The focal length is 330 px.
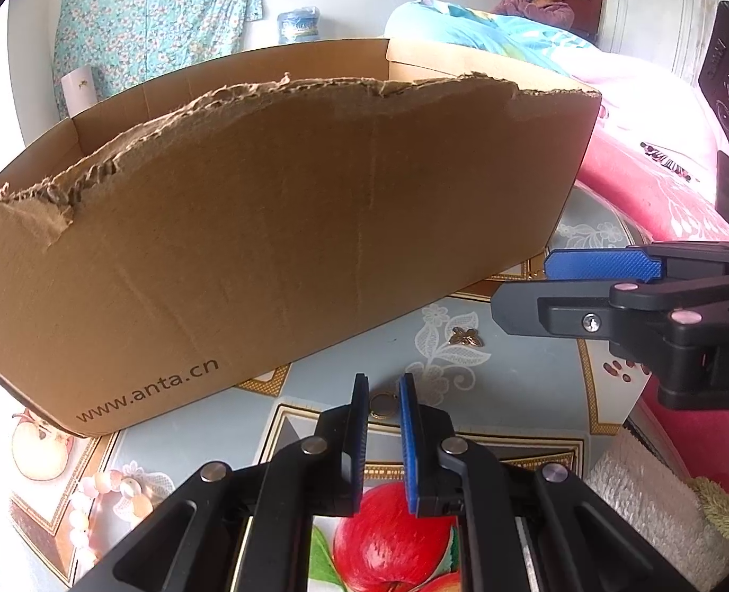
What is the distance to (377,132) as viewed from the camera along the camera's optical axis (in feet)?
0.27

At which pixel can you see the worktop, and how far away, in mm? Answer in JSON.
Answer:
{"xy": [531, 392], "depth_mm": 128}

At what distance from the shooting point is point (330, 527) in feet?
0.31

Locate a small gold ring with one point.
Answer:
[383, 405]

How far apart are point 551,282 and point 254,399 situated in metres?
0.12

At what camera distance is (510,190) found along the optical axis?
5.09 inches

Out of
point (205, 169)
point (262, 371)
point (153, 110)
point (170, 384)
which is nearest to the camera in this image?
point (205, 169)

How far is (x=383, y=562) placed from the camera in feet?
0.28

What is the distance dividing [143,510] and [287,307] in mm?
108

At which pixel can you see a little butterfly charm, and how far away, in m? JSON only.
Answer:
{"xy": [465, 335], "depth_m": 0.150}

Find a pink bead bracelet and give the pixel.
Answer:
[101, 502]

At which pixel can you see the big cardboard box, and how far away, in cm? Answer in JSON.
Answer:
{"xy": [276, 243], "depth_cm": 9.3}

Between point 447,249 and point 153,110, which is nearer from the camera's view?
point 447,249

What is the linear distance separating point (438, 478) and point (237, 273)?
0.08 metres

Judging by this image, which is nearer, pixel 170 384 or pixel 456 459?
pixel 456 459

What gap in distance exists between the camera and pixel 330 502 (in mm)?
67

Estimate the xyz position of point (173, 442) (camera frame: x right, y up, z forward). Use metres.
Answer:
(-0.084, -0.062, 0.112)

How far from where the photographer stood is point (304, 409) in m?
0.13

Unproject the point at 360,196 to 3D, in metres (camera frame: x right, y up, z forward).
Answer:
(-0.001, 0.030, 0.096)

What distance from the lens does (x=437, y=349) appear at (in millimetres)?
146

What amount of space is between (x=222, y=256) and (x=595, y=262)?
148 millimetres

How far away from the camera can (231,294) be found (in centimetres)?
9.8
